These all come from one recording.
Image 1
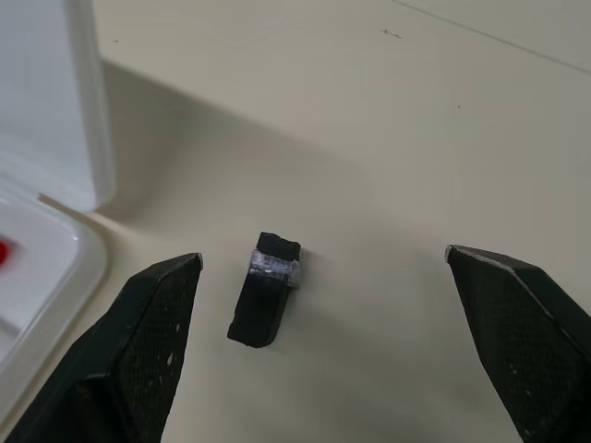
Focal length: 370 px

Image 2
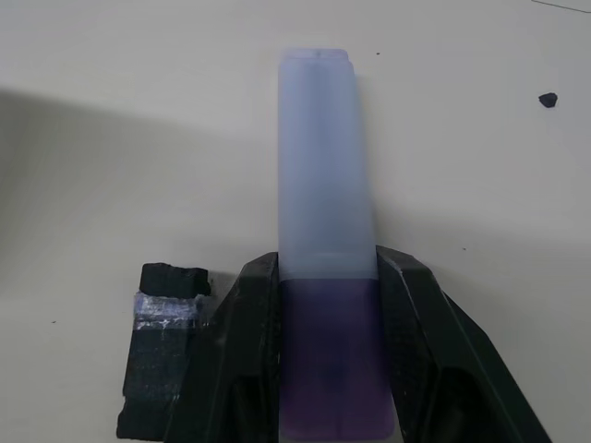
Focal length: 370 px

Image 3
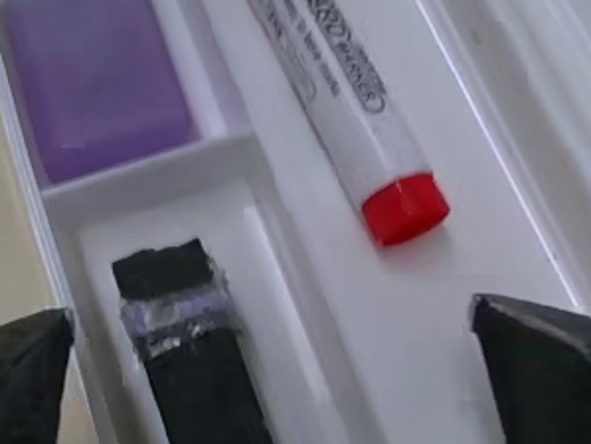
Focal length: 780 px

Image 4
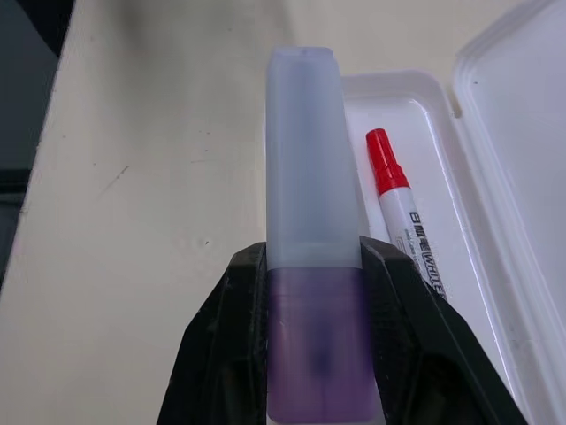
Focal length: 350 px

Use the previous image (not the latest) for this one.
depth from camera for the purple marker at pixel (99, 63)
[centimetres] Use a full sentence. The z-distance from the camera to the purple marker at pixel (99, 63) is 13.8 cm.
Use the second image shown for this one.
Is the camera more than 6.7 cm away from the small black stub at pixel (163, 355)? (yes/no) Yes
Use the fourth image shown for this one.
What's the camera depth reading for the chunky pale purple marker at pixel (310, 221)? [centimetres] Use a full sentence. Looking through the camera, the chunky pale purple marker at pixel (310, 221) is about 9.0 cm away.
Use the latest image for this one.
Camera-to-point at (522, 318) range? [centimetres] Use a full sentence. The distance from the camera to the point at (522, 318) comes out to 13.5 cm.
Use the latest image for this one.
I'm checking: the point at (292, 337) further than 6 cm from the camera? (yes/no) Yes
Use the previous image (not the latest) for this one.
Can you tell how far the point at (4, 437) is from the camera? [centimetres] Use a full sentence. The range from the camera to the point at (4, 437) is 7.1 cm.
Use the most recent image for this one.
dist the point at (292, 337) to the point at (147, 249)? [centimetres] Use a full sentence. As the crow flies, the point at (292, 337) to the point at (147, 249) is 9.6 cm.
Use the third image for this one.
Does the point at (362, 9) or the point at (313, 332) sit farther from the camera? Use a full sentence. Comparing how far the point at (362, 9) and the point at (313, 332) are from the camera, the farther is the point at (362, 9).
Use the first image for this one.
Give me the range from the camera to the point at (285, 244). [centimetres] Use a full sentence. The z-distance from the camera to the point at (285, 244) is 13.2 cm.
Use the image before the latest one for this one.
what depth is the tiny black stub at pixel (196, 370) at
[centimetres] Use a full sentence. Measured from the camera, the tiny black stub at pixel (196, 370) is 11.2 cm away.
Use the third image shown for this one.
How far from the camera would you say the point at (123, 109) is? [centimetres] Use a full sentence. The distance between the lens and the point at (123, 109) is 13.4 cm.
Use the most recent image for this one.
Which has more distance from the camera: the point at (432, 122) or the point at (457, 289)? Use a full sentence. Between the point at (432, 122) and the point at (457, 289), the one that lies farther from the camera is the point at (432, 122).
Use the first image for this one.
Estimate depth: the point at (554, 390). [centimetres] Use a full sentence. The point at (554, 390) appears at a camera distance of 6.1 cm.
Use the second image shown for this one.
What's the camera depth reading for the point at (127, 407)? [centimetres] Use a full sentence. The point at (127, 407) has a depth from the camera of 8.2 cm.
